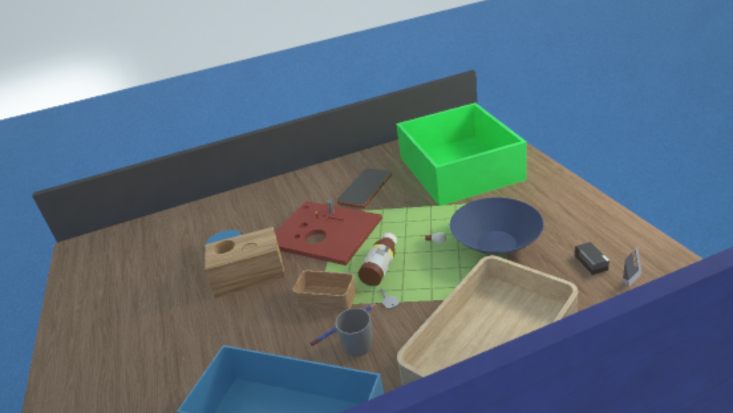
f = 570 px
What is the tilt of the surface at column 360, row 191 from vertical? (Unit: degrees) 90°
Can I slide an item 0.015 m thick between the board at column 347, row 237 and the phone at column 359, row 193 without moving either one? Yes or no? yes
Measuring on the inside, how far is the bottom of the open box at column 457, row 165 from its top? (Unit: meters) 0.090 m
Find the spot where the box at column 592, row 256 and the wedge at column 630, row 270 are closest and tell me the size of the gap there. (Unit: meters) 0.032 m
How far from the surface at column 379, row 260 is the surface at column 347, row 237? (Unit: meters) 0.145 m
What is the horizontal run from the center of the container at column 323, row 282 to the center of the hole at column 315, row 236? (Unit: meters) 0.179 m
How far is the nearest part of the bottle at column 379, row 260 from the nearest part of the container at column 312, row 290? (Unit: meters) 0.013 m
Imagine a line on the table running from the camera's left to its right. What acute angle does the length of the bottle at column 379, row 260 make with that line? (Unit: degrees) 69°
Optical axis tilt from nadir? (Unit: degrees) 57°
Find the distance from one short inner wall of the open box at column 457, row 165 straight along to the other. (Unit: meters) 0.230 m
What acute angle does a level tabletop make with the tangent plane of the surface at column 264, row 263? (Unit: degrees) 90°
